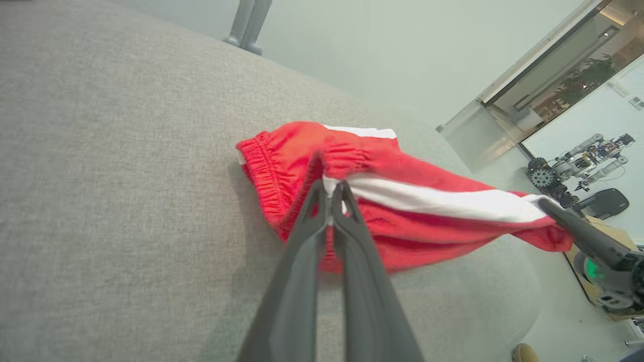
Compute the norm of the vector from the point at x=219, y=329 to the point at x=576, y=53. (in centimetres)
544.0 centimetres
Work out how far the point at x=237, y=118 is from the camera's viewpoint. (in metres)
0.257 metres
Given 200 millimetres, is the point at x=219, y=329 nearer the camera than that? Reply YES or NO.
YES
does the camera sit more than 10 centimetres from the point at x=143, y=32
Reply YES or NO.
YES
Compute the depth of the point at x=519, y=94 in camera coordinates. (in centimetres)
420.8 centimetres
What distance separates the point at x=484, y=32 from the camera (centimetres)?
82.4 centimetres
